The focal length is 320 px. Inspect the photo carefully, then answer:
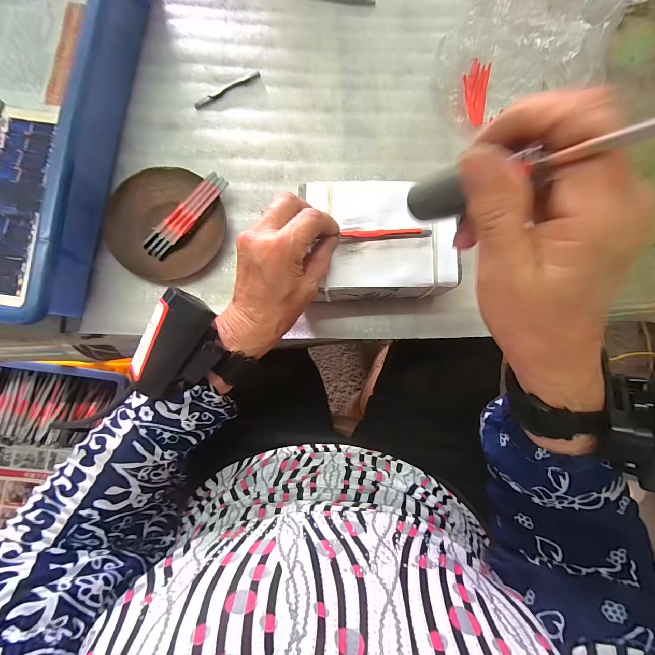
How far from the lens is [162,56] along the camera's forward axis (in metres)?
0.35

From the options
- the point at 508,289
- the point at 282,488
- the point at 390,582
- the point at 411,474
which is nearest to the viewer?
the point at 508,289

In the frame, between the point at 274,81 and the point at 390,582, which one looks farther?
the point at 274,81

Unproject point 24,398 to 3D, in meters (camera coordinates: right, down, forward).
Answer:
(-0.489, 0.114, 0.521)

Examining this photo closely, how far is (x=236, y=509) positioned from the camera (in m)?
0.27

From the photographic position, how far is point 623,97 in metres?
0.39

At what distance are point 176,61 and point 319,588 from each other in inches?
19.57

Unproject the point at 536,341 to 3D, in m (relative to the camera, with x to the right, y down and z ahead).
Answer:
(0.094, 0.006, 0.146)

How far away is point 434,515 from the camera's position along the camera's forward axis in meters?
0.28

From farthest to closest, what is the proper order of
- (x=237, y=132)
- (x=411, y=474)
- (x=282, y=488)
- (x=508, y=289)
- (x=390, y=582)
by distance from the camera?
(x=237, y=132) → (x=411, y=474) → (x=282, y=488) → (x=390, y=582) → (x=508, y=289)

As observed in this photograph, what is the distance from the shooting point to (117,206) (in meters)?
0.32

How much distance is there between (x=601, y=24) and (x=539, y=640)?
502mm

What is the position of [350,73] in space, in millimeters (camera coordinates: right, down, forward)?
(26, -289, 368)

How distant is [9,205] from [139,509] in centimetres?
33.2

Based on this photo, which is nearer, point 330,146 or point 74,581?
point 74,581

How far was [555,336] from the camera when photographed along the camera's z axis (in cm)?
14.0

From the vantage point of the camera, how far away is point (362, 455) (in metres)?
0.31

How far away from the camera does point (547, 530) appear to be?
225 millimetres

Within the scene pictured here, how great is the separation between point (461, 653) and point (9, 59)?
24.65 inches

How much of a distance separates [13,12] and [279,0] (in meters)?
0.29

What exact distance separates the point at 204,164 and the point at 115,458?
29.1 centimetres

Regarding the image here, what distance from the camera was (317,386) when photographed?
1.476 ft

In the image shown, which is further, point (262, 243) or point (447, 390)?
point (447, 390)
